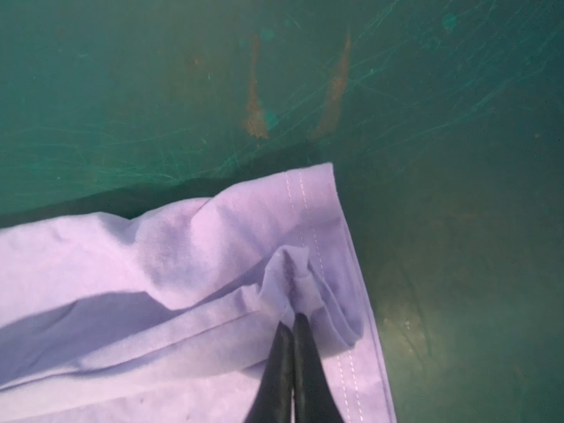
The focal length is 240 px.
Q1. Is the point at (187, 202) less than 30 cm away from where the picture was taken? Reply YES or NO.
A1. YES

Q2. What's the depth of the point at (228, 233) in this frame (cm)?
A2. Roughly 12.3 cm

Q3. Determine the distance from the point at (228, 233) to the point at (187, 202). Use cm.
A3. Roughly 2.9 cm

